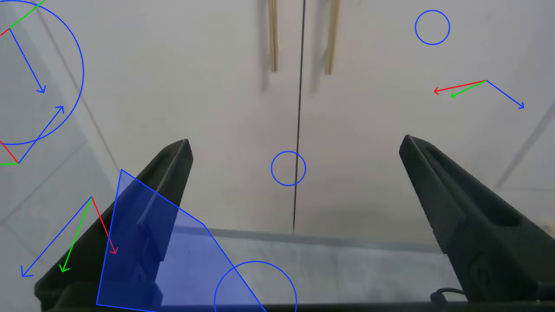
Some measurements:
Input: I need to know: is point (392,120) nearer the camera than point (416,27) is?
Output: no
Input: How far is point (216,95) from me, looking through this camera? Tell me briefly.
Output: Depth: 46.8 cm.
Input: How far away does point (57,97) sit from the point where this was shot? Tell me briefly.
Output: 48.6 cm, roughly.
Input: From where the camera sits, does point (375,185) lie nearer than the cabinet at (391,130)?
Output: no
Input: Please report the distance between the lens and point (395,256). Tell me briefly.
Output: Estimated at 77.9 cm.
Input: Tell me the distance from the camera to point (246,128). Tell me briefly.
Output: Roughly 50.7 cm from the viewpoint.
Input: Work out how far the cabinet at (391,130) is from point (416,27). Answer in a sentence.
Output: That's roughly 16.8 cm.
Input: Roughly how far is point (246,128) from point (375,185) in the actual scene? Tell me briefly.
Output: Around 28.5 cm, point to point.
